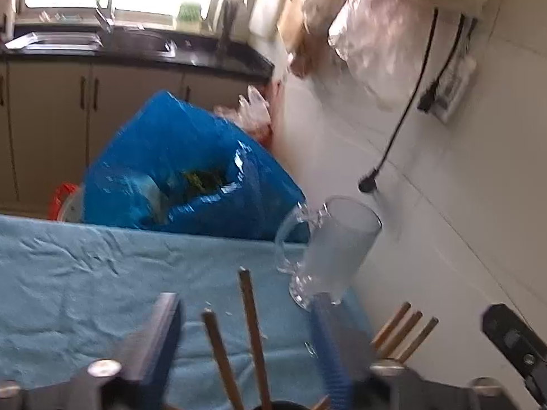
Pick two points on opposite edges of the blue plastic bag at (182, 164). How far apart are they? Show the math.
Physical span ≈ 41.5 cm
Edge pixels: (99, 154), (291, 178)
Span in the image = √((291 - 99)² + (178 - 154)²) = 193 px
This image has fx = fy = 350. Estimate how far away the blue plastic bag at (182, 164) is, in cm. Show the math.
Distance from the camera = focal length · physical span / span in the image = 350 · 41.5 / 193 = 75.3 cm
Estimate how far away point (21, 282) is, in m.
0.371
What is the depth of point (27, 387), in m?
0.270
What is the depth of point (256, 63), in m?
1.459
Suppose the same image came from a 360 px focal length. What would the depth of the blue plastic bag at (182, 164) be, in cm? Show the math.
Distance from the camera = focal length · physical span / span in the image = 360 · 41.5 / 193 = 77.4 cm
